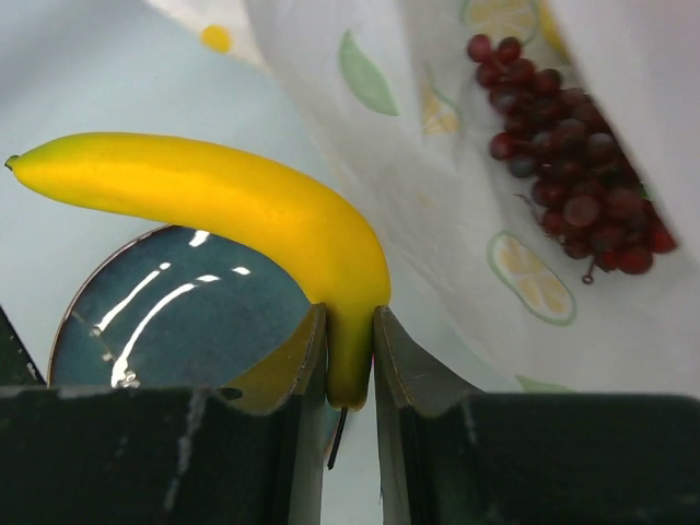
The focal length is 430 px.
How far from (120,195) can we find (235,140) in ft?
0.664

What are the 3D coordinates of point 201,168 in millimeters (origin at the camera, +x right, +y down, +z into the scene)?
(-56, -35, 165)

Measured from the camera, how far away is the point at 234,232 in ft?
0.569

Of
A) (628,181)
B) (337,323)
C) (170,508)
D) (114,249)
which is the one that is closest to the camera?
(170,508)

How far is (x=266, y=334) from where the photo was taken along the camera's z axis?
315 millimetres

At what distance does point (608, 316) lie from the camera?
0.991ft

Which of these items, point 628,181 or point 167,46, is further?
point 167,46

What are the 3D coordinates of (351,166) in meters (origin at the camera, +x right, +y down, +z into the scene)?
(0.003, -0.074, 0.343)

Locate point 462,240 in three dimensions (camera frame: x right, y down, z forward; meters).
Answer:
(0.087, -0.014, 0.324)

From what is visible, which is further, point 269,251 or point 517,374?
point 517,374

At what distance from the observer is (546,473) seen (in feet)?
0.124

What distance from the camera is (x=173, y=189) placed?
0.167m

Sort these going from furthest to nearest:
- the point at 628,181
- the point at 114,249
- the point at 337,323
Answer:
the point at 114,249
the point at 628,181
the point at 337,323

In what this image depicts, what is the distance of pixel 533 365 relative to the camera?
11.81 inches

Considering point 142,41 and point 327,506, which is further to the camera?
point 142,41

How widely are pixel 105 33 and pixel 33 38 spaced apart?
72 millimetres

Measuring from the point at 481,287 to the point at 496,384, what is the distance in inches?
2.78

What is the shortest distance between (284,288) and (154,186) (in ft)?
0.532

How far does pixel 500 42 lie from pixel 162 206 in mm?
291

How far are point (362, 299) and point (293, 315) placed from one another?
176 mm

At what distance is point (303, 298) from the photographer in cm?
31.5

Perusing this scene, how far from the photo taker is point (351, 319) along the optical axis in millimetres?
141

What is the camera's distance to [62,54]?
0.395m
